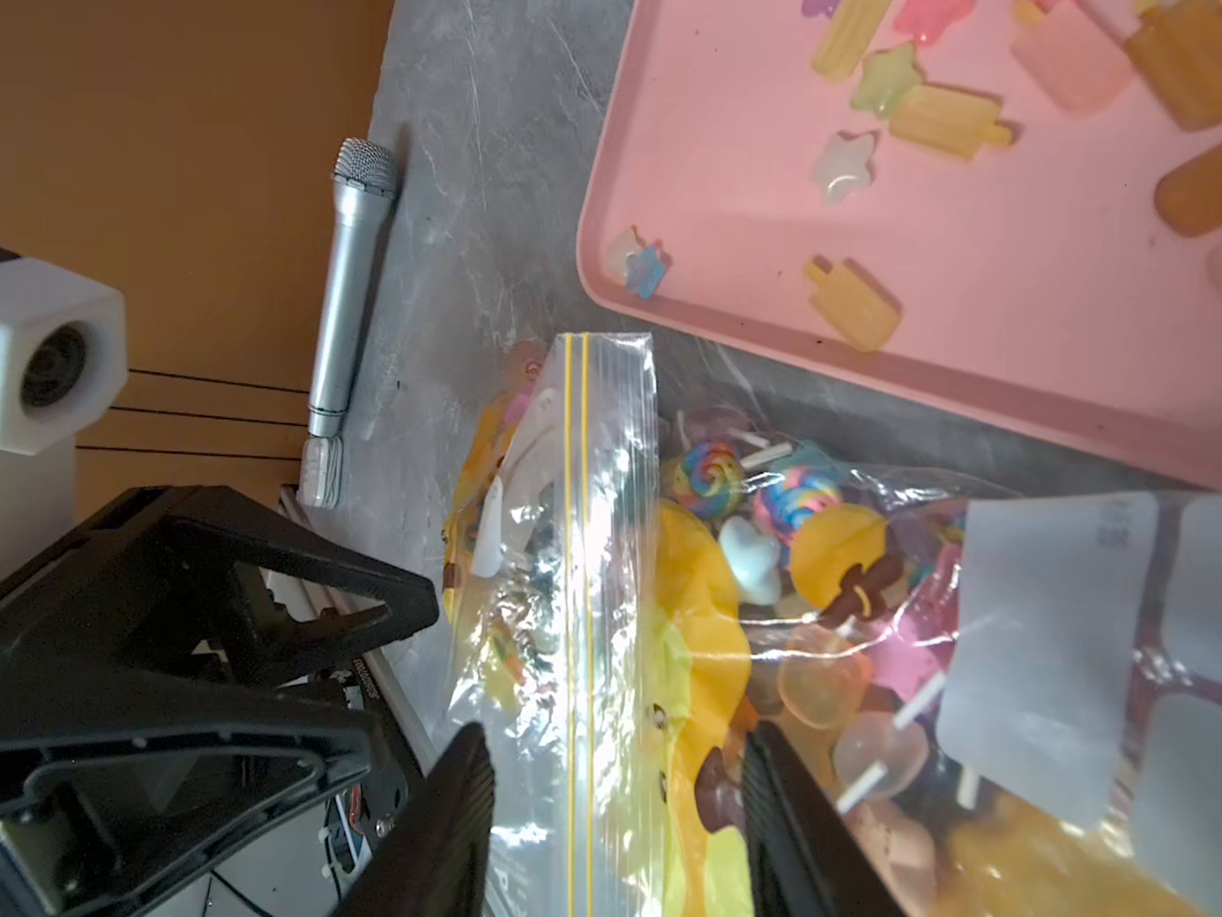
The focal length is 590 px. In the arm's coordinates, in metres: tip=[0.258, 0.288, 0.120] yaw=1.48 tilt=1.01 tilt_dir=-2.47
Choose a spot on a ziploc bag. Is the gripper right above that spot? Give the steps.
Ziploc bag: at (614, 466)
Spot straight below the gripper: (845, 683)
Offset right in the picture ≈ -0.049 m
Offset up in the picture ≈ 0.051 m
Picture right, in the arm's axes = (cos(yaw), sin(yaw)) = (cos(1.48), sin(1.48)) = (0.091, 0.996)
Picture up, in the arm's axes = (-sin(yaw), cos(yaw)) = (-0.996, 0.091)
Move = offset right · picture right + offset up · picture up = -0.049 · (0.091, 0.996) + 0.051 · (-0.996, 0.091) = (-0.055, -0.044) m
Target = tip + move = (0.258, 0.288) + (-0.055, -0.044) = (0.203, 0.244) m
Length of the move = √((-0.055)² + (-0.044)²) = 0.070 m
Lined up (within 0.02 m)? 0.070 ≥ 0.02, so no
